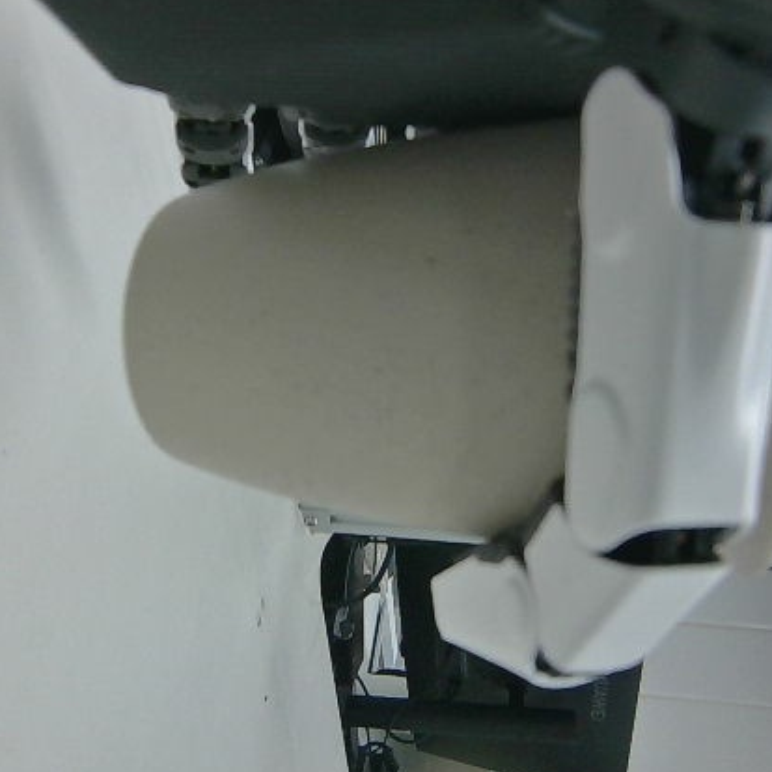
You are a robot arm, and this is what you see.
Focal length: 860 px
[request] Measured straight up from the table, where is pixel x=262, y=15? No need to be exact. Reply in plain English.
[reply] Its height is 15 centimetres.
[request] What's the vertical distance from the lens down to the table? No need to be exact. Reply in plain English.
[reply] It's 18 centimetres up.
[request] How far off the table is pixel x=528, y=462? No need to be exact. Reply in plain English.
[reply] Its height is 18 centimetres.
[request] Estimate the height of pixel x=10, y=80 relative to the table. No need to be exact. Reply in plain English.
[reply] It's 0 centimetres up.
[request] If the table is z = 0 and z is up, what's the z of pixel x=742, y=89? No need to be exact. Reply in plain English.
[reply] It's 20 centimetres up.
